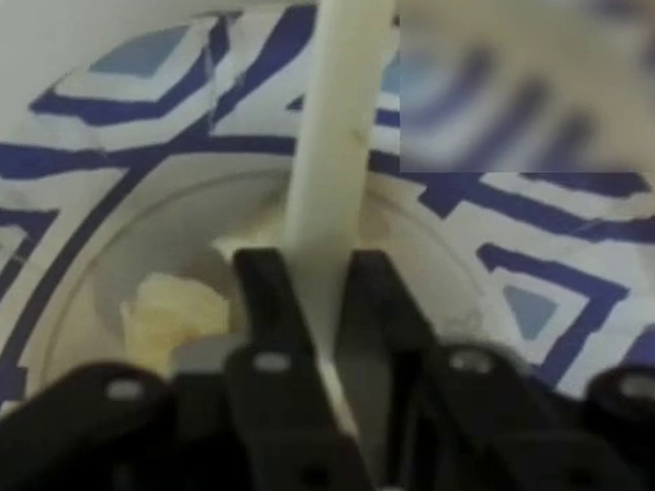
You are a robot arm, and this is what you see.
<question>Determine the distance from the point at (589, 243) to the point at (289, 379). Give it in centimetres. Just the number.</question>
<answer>10.8</answer>
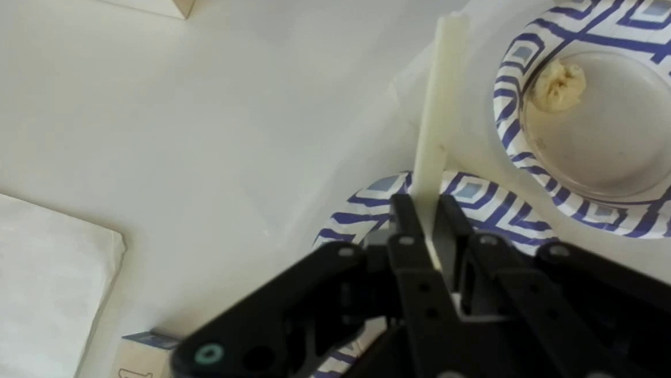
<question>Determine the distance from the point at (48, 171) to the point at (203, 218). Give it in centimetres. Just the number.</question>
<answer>11.8</answer>
